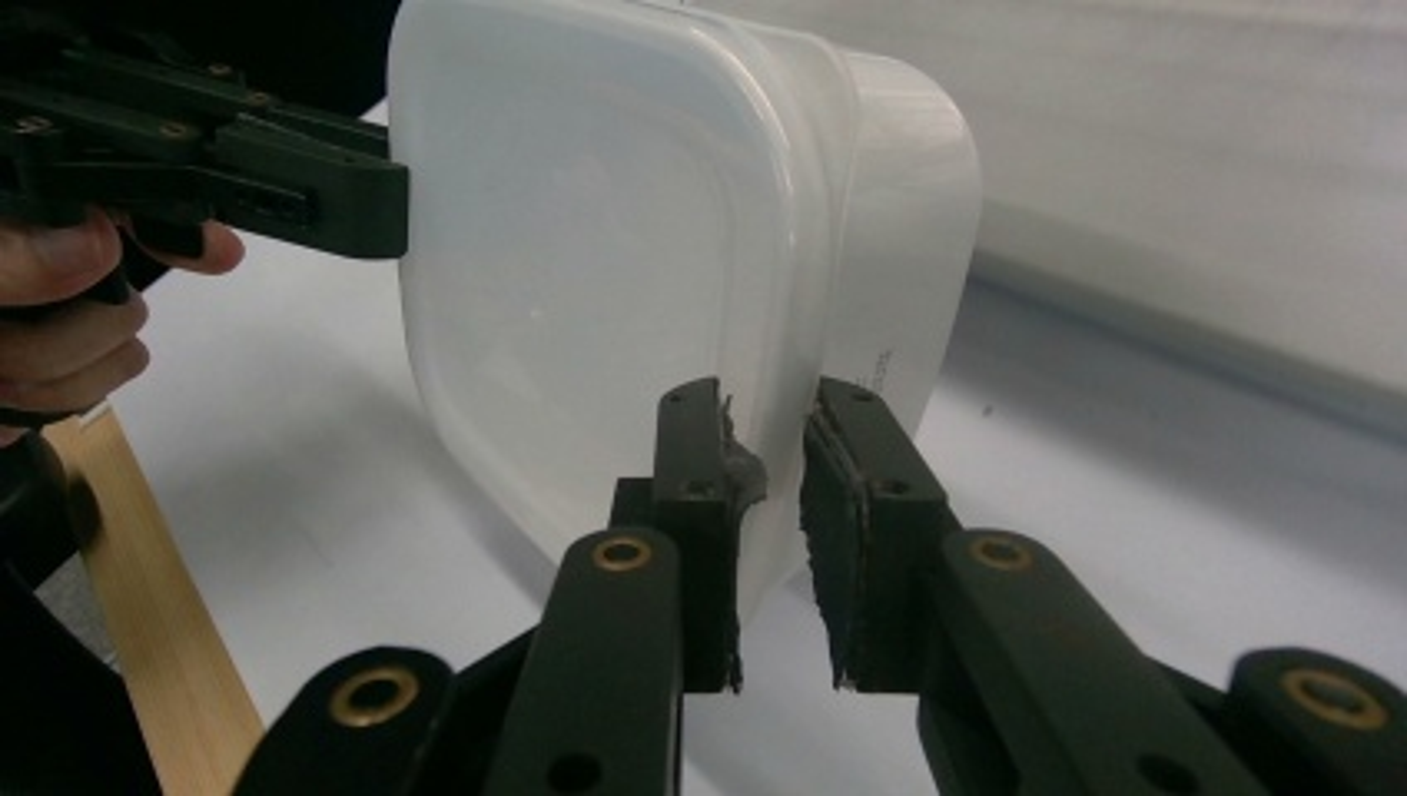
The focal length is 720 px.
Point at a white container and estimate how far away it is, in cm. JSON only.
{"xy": [695, 197], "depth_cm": 10.6}
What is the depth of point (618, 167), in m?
0.123
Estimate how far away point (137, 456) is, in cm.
33.8
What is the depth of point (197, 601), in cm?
29.1
